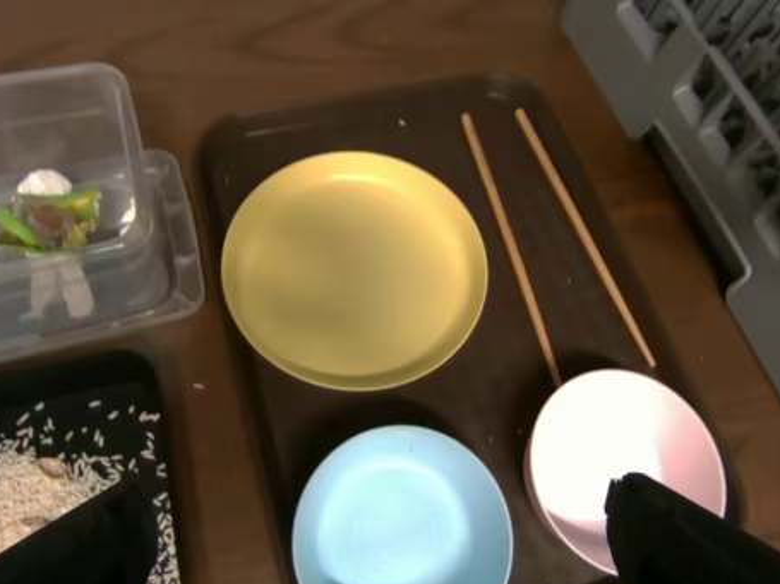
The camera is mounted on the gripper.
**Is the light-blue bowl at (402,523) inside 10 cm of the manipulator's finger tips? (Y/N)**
N

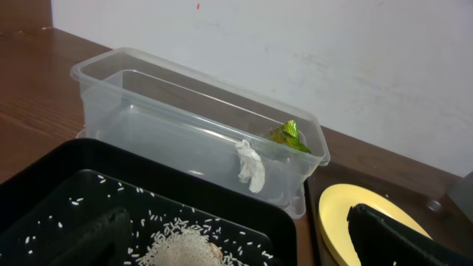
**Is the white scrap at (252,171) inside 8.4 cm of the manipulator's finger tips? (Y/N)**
N

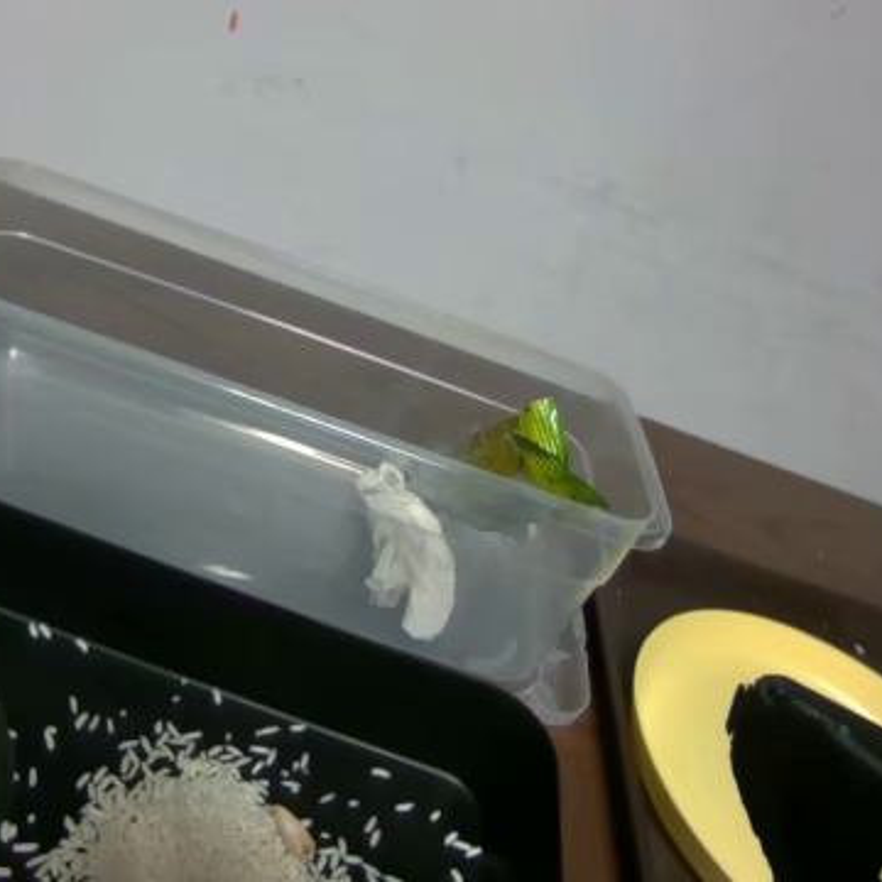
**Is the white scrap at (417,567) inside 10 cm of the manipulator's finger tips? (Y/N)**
N

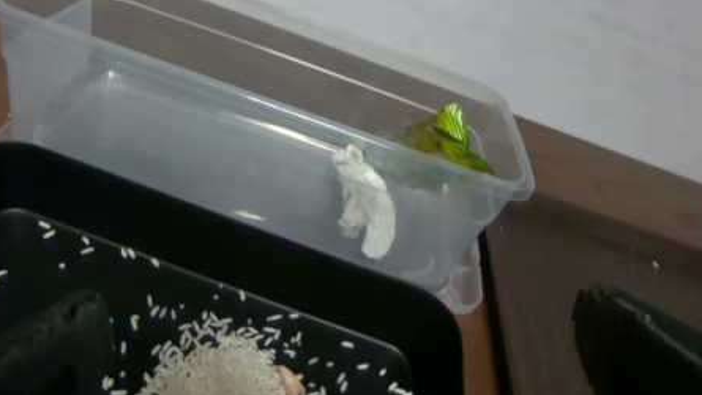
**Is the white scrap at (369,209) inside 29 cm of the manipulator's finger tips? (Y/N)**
Y

